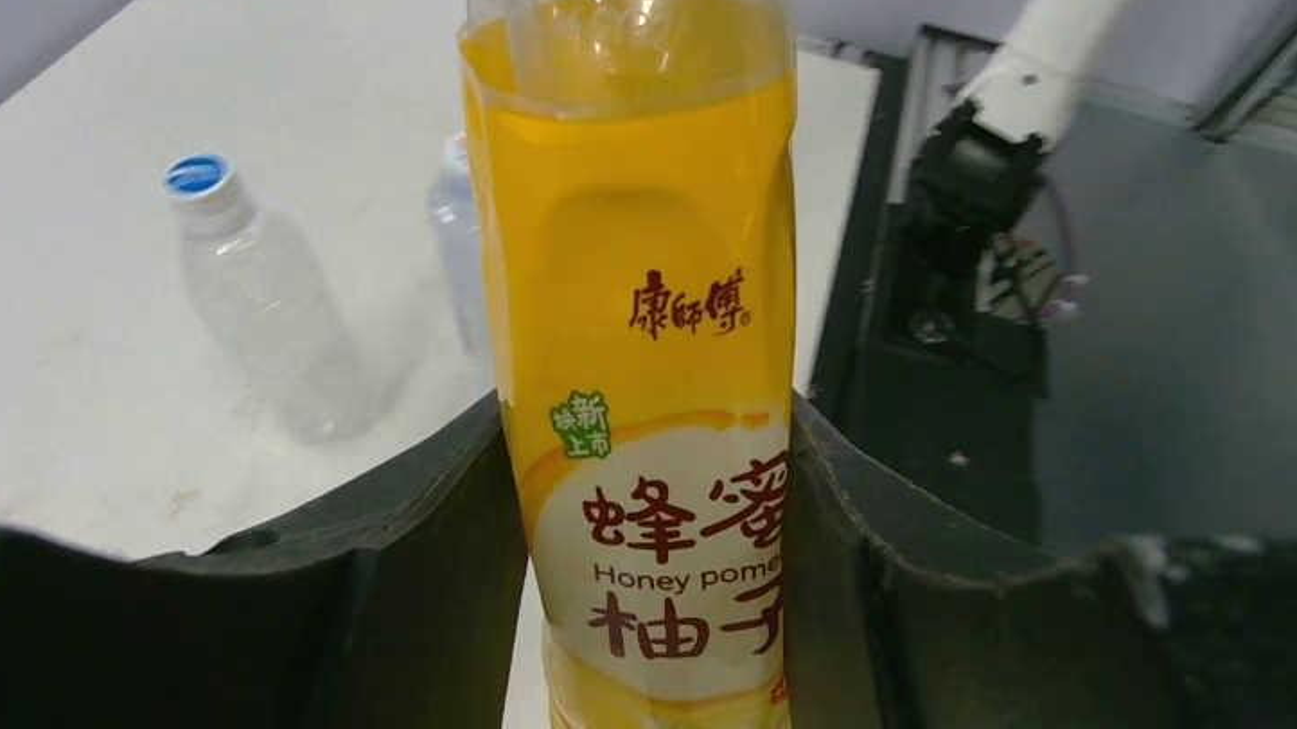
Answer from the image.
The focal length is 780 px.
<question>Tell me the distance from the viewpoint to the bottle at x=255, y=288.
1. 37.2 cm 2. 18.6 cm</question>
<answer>1</answer>
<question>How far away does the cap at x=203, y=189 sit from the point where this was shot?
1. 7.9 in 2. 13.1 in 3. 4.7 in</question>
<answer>2</answer>
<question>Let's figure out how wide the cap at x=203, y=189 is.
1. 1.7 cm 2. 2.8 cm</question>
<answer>2</answer>
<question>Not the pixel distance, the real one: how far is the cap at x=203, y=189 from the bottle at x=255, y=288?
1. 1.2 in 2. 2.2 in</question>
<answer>2</answer>
